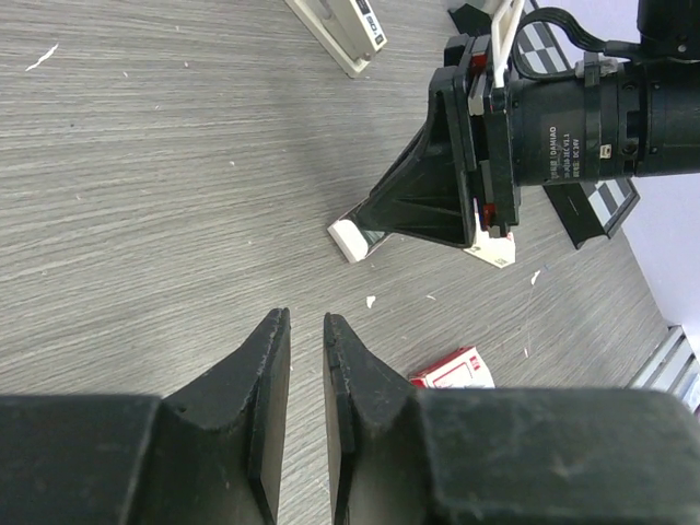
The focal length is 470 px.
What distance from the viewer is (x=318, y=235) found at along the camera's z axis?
1.049 ft

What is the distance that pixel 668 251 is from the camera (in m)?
0.683

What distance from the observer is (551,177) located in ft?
0.819

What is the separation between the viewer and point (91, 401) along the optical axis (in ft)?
0.105

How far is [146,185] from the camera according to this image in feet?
0.822

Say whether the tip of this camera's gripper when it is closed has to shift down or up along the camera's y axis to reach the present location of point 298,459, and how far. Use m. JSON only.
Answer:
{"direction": "down", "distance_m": 0.090}

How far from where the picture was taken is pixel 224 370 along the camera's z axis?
0.303ft

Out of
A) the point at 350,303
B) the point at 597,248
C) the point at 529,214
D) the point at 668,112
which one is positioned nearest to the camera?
the point at 668,112

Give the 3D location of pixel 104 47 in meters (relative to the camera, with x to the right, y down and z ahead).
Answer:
(-0.141, -0.123, 0.259)

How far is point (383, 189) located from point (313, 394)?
131 mm

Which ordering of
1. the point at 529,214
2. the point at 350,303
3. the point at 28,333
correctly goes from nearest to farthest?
the point at 28,333 < the point at 350,303 < the point at 529,214

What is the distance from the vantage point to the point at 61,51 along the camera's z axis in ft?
0.794

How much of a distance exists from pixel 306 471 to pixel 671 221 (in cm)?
64.0

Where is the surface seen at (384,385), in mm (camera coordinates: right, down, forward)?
(6, 22, 86)

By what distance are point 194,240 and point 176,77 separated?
0.354ft

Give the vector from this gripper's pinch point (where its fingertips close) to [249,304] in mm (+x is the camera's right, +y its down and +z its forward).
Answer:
(-44, 5, 121)

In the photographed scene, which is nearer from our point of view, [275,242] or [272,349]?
[272,349]

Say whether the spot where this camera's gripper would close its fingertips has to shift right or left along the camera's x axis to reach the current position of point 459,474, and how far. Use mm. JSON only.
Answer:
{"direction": "right", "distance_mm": 22}

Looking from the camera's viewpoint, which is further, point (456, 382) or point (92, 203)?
point (456, 382)

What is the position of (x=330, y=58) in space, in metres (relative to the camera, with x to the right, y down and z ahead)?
(-0.016, -0.167, 0.388)

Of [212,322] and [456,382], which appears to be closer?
[212,322]

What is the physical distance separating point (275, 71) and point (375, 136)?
0.322 ft

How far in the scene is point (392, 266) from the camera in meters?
0.357

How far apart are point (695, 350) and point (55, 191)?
812 millimetres

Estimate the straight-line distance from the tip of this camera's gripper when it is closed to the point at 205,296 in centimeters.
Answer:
12.3

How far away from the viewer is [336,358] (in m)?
0.101

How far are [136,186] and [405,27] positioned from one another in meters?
0.348
